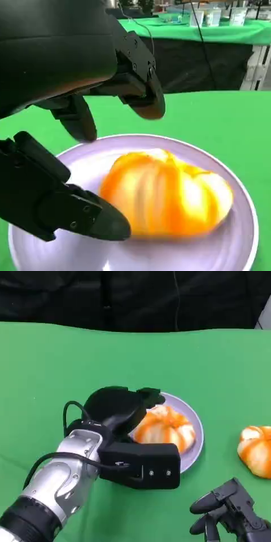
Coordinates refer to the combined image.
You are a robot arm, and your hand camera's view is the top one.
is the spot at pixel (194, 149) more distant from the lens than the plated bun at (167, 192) yes
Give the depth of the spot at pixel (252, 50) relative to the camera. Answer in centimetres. 85.0 cm.
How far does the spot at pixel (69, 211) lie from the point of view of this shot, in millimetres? Maybe 101 mm.
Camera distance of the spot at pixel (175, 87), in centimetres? It's 91.6 cm away.
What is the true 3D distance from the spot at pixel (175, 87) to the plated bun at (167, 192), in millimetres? I'd say 799 mm.
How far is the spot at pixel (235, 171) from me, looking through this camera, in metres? 0.257 m.
